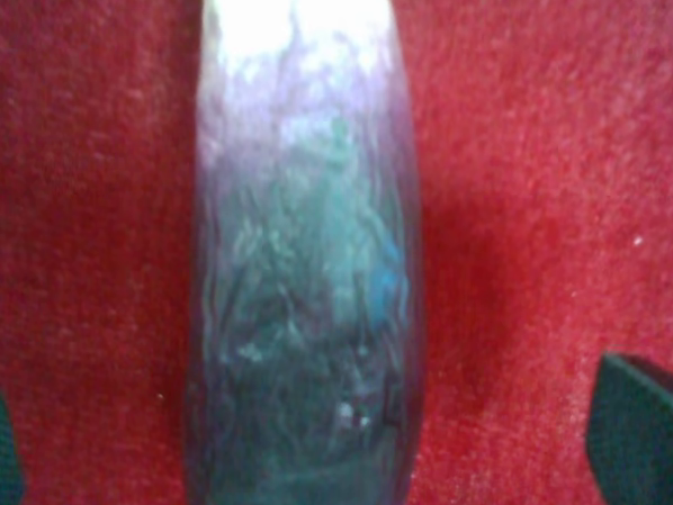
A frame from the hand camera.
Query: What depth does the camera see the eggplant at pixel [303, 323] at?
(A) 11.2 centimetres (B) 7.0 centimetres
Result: (A) 11.2 centimetres
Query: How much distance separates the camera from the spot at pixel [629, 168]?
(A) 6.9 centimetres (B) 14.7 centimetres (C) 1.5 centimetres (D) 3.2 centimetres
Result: (B) 14.7 centimetres
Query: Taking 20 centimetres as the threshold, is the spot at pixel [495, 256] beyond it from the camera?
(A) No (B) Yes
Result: (A) No
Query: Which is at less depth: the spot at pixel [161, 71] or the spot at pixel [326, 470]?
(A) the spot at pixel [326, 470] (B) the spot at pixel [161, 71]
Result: (A) the spot at pixel [326, 470]
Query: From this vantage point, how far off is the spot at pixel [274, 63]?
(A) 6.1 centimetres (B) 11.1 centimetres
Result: (B) 11.1 centimetres
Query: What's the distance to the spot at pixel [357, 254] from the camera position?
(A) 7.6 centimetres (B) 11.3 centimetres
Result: (B) 11.3 centimetres
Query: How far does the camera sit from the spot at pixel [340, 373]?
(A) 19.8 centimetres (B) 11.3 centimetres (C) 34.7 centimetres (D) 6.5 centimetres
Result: (B) 11.3 centimetres
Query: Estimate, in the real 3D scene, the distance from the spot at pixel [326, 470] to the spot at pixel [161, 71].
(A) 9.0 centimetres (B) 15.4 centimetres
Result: (A) 9.0 centimetres
